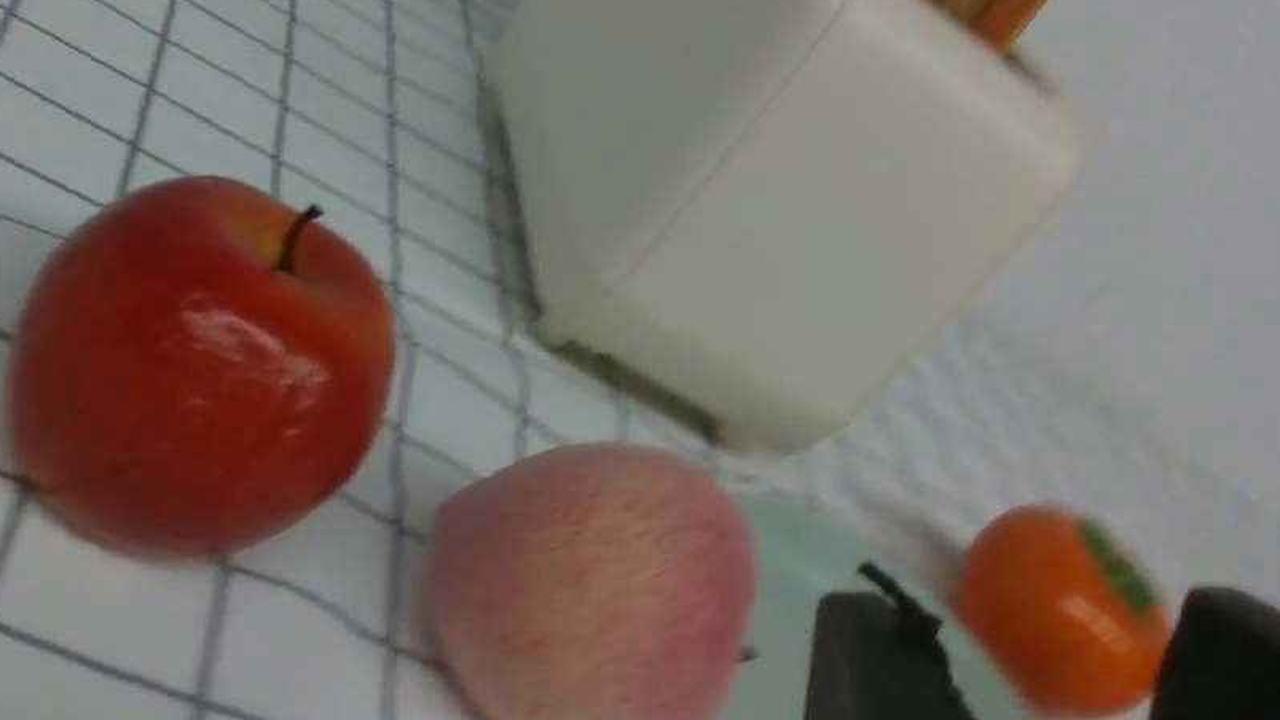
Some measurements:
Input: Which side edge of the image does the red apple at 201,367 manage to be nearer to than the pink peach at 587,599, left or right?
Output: Left.
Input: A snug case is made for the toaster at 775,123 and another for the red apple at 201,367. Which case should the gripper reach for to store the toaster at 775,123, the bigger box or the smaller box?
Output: The bigger box.
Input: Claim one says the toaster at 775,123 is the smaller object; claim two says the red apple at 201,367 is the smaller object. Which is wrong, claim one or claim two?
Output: Claim one.
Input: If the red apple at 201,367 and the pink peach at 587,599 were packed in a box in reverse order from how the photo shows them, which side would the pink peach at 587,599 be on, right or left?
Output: Left.
